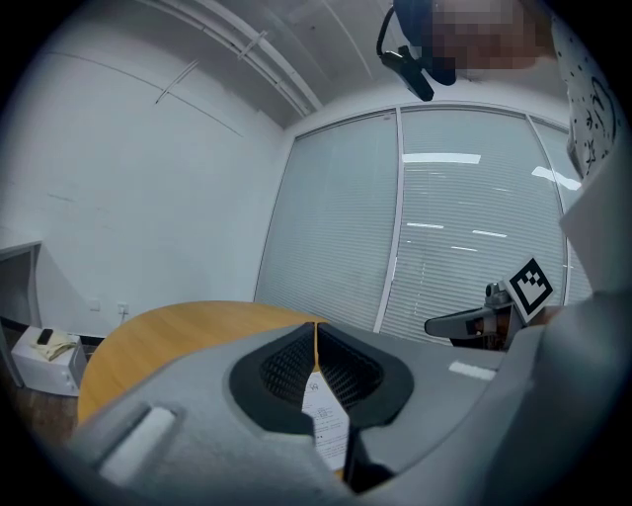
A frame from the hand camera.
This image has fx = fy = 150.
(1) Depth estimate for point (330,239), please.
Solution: 103.4 cm
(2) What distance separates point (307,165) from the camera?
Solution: 132.9 cm
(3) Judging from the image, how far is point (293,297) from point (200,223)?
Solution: 102.8 cm
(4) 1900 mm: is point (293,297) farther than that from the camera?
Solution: no
